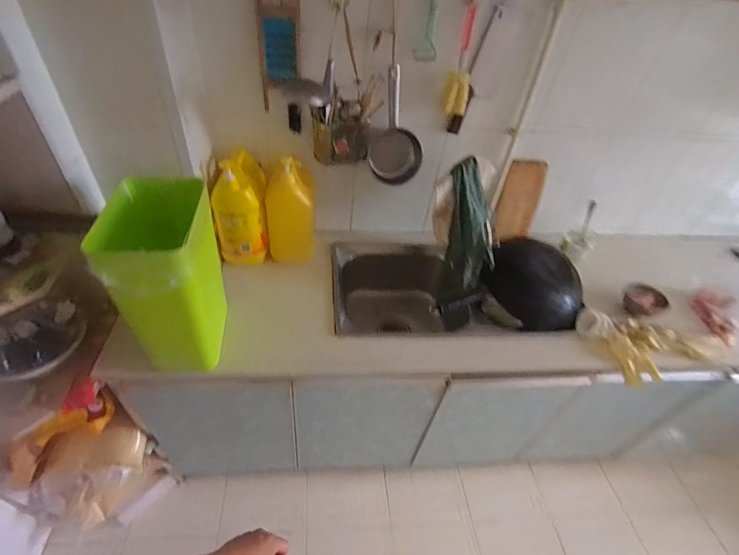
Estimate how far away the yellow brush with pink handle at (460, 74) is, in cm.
92.0
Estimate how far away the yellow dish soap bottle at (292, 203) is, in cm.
105.8
